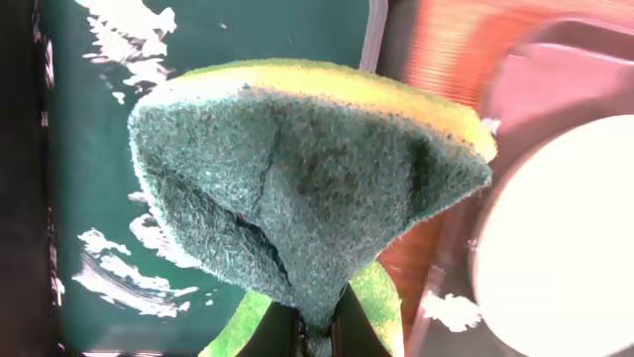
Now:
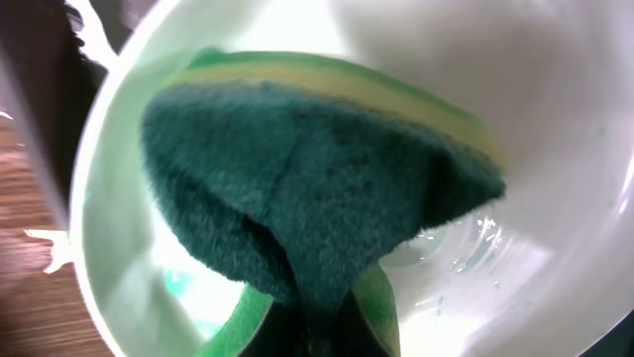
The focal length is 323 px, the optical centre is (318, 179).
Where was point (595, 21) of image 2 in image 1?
out of view
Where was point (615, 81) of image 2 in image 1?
out of view
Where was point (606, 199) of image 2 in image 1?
out of view
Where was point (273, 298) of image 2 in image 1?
on the gripper
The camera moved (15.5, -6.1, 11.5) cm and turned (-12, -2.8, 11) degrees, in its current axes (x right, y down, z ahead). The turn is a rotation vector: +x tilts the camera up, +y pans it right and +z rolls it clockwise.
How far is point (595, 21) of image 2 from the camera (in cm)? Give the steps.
Same point in image 1: out of view, so can't triangulate
Depth by eye ≈ 9.2 cm
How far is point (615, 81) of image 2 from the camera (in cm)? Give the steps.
Same point in image 1: out of view, so can't triangulate
Depth by eye ≈ 10.0 cm
